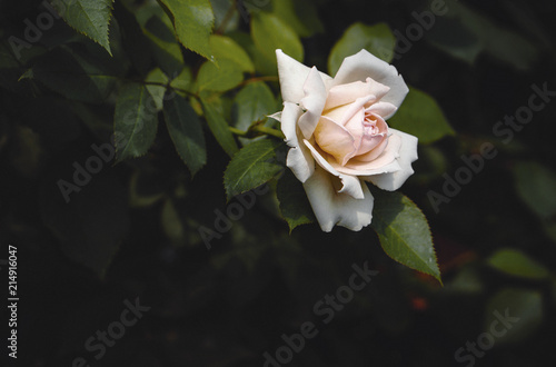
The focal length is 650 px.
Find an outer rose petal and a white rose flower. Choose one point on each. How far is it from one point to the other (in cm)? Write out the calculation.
Outer rose petal: at (297, 150), depth ~ 28.6 cm
White rose flower: at (345, 135), depth ~ 30.0 cm
Gap in the image plane ~ 2.4 cm
Depth gap = 30.0 - 28.6 = 1.4 cm
Distance = sqrt(gap in the image plane**2 + depth gap**2) = sqrt(2.4**2 + 1.4**2) = 2.8 cm
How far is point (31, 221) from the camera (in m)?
0.407
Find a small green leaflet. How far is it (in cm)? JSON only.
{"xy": [404, 231], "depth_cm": 31.5}
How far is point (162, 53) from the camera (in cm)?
34.1
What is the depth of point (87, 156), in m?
0.392
